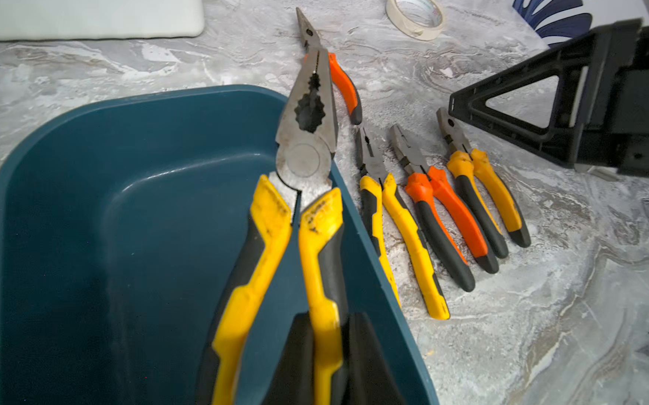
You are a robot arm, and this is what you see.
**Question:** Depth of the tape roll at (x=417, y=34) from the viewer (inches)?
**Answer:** 13.6 inches

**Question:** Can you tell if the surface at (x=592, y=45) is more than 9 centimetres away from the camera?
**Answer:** yes

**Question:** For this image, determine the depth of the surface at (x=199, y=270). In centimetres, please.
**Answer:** 17.8 centimetres

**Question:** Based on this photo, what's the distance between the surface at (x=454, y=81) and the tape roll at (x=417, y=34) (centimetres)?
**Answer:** 8.4 centimetres

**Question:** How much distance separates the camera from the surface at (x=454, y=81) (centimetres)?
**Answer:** 33.4 centimetres

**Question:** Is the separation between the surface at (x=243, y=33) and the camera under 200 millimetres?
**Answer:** no

